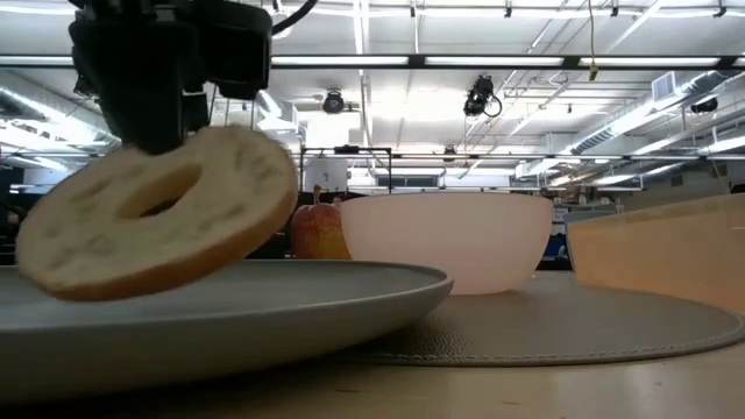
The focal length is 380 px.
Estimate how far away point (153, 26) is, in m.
0.199
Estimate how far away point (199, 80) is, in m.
0.270
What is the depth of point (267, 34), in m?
0.252
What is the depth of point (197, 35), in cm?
21.4
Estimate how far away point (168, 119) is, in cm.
19.6
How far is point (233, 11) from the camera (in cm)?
25.1
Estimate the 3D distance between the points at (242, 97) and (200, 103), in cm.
5.6
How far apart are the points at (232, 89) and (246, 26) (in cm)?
5.8
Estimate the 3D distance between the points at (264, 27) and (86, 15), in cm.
9.8
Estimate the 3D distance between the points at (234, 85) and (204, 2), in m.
0.059
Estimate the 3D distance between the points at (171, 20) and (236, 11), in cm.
6.0
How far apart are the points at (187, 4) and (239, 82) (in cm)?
5.8
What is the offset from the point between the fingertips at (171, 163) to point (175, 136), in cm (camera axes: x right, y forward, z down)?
0.3, -0.2, -1.3
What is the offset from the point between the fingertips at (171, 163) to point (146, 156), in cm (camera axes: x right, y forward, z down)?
-1.9, 1.0, -0.5
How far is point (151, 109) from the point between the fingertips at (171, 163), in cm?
2.9
